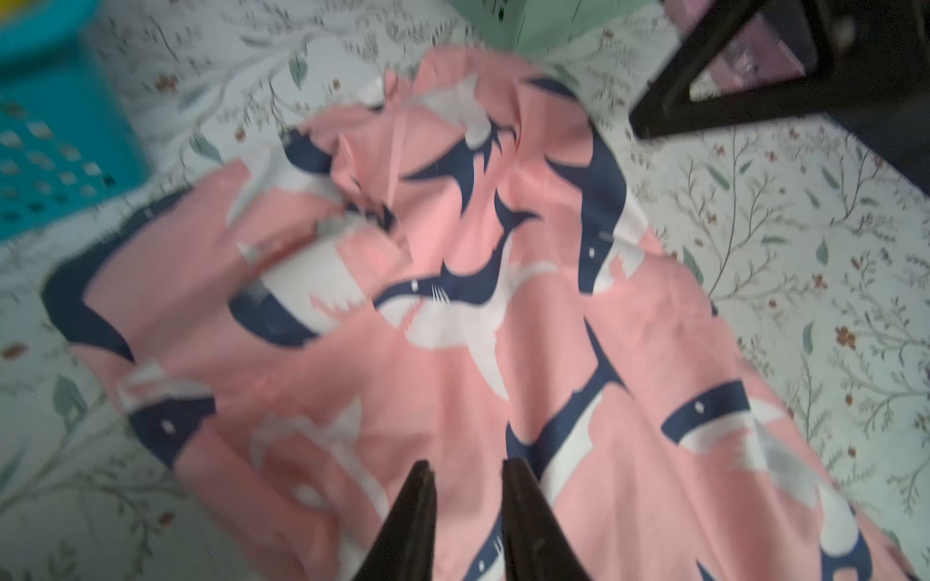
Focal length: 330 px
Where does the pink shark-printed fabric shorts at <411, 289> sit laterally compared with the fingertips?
left 3.1 cm
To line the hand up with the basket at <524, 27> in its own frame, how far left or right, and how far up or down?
right 5.4 cm; up 15.1 cm
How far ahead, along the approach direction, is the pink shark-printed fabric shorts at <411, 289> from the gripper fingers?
10.7 cm
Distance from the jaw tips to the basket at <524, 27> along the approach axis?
29.4 cm
